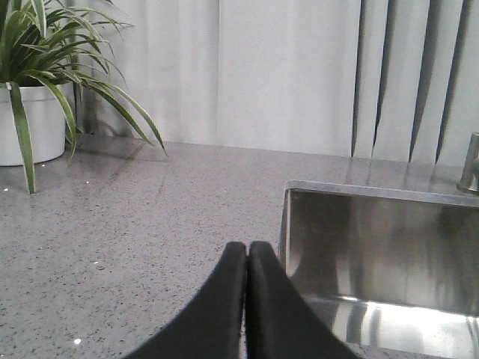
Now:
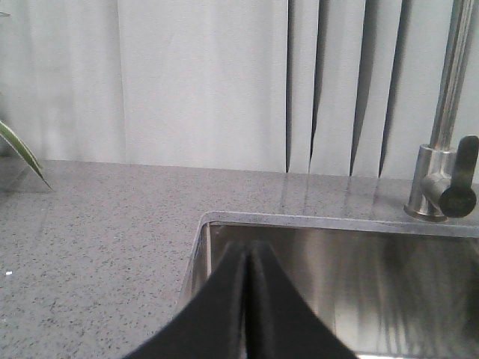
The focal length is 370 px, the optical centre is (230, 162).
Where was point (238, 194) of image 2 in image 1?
[312, 170]
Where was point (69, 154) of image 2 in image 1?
[171, 137]
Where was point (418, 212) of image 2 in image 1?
[468, 188]
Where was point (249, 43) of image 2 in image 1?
[325, 47]
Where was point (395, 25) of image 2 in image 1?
[454, 32]
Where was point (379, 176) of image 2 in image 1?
[435, 162]
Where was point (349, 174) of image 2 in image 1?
[408, 160]
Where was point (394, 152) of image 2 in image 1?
[450, 142]
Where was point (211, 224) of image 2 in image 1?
[292, 190]
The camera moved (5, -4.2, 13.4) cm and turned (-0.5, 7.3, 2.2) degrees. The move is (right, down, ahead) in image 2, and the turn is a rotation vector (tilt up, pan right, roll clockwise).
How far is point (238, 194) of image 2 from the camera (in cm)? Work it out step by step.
Match in image 1: (312, 170)
Lens distortion: small
Without the rotation = (312, 170) rotated by (0.5, -7.3, -2.2) degrees = (264, 164)
Disparity in y = 164 - 194 = -30 px
Pixels from centre = 164 - 162 = 2 px
Depth = (focal length * move down - pixels from centre * move ahead) / disparity = (370 * (-4.2) - 2 * 13.4) / (-30) = (-1554 - 26.8) / (-30) = -1580.8 / (-30) = 52.7 cm
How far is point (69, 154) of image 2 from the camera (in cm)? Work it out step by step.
Match in image 1: (171, 137)
Lens distortion: small
Without the rotation = (171, 137) rotated by (0.5, -7.3, -2.2) degrees = (120, 136)
Disparity in x = 120 - 69 = 51 px
Pixels from centre = 120 - 230 = -110 px
Depth = (focal length * move right - pixels from centre * move ahead) / disparity = (370 * 5 - (-110) * 13.4) / 51 = (1850 - (-1474)) / 51 = 3324 / 51 = 65.2 cm
